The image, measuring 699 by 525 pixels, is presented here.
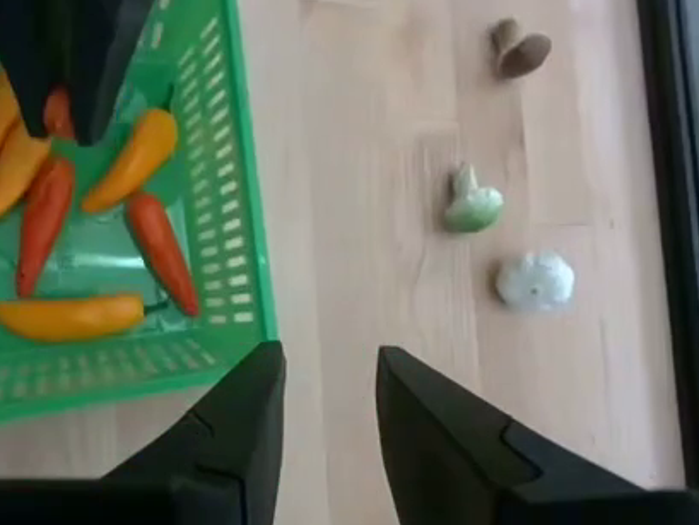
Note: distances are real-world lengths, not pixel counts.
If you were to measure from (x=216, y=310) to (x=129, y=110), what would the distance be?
0.094 metres

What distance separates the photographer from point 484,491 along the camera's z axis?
0.212 ft

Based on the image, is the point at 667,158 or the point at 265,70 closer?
the point at 265,70

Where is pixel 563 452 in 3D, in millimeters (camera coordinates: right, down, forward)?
(25, 23, 69)

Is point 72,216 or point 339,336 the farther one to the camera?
point 339,336

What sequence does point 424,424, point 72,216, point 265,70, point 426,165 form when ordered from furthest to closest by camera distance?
point 426,165, point 265,70, point 72,216, point 424,424

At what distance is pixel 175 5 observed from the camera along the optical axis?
0.208 meters

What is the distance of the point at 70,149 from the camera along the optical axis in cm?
21.6

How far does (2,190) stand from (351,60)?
7.02 inches

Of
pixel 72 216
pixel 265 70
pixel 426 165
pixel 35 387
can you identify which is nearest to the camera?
pixel 35 387

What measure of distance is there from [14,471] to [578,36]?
39.3 centimetres

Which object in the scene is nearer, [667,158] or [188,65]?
[188,65]

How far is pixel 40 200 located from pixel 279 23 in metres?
0.144

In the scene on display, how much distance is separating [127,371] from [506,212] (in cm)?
22.8

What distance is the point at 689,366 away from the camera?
1.241ft

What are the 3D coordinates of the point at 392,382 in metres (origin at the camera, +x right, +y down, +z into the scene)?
(0.007, 0.020, 0.093)

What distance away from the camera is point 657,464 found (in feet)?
1.195

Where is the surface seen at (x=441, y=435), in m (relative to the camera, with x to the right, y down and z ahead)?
(0.012, 0.023, 0.075)

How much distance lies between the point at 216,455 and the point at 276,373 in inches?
1.06

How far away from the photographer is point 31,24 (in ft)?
0.410

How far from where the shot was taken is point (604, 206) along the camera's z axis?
366 mm

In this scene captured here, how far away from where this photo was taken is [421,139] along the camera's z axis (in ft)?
0.997

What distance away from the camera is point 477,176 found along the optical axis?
1.048ft
